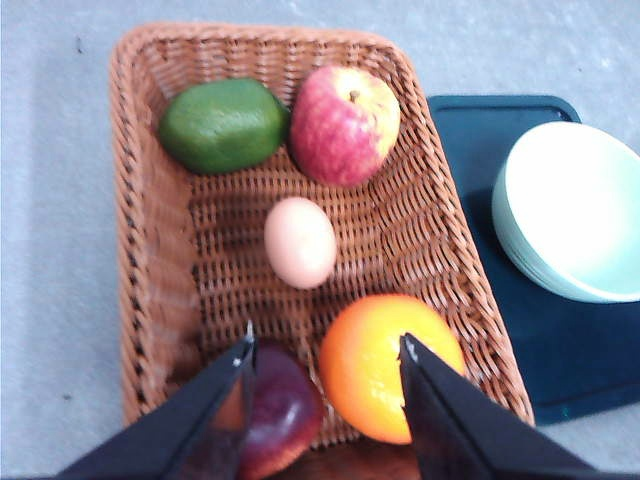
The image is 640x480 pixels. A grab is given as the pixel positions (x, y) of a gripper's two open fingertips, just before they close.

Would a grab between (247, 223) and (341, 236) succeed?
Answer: Yes

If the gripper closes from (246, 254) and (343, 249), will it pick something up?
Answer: Yes

